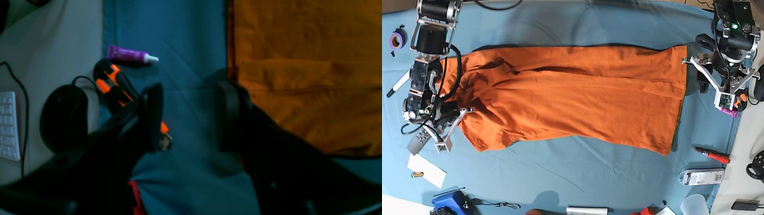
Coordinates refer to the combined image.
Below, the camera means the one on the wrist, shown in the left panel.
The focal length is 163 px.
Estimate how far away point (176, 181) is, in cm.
21.7
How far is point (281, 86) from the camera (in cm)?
18.7
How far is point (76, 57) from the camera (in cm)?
26.4
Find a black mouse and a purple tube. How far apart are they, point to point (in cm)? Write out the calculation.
Black mouse: pixel (62, 116), depth ≈ 23.6 cm
Purple tube: pixel (128, 54), depth ≈ 22.8 cm
Gap in the image plane ≈ 13.3 cm
Depth gap = 23.6 − 22.8 = 0.8 cm
Straight-line distance = √(gap in the image plane² + depth gap²) = √(13.3² + 0.8²) = 13.3 cm
